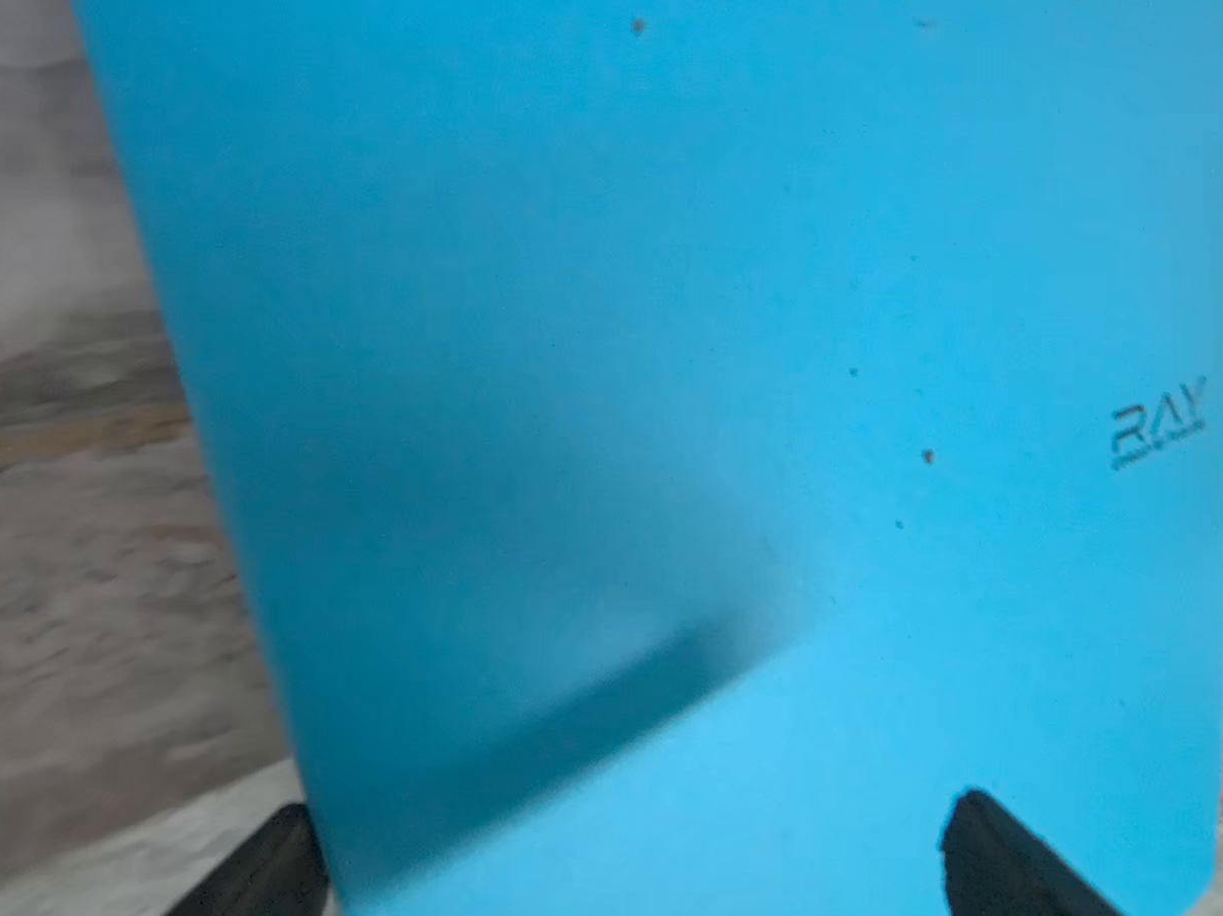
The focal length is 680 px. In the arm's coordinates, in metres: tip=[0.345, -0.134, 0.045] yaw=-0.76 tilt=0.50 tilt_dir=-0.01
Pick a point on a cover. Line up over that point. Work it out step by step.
Cover: at (681, 295)
Spot straight below the gripper: (597, 789)
Offset right in the image: about 0.014 m
Offset up in the image: about 0.071 m
Image right, in the arm's axes = (cos(yaw), sin(yaw)) = (cos(-0.76), sin(-0.76)) = (0.725, -0.689)
Image up, in the arm's axes = (-sin(yaw), cos(yaw)) = (0.689, 0.725)
Move = offset right * image right + offset up * image up = 0.014 * (0.725, -0.689) + 0.071 * (0.689, 0.725) = (0.059, 0.042) m
Goal = tip + move = (0.345, -0.134) + (0.059, 0.042) = (0.404, -0.092) m
Length of the move = sqrt(0.059^2 + 0.042^2) = 0.072 m
Lined up already (within 0.02 m)? 0.072 >= 0.02, so no
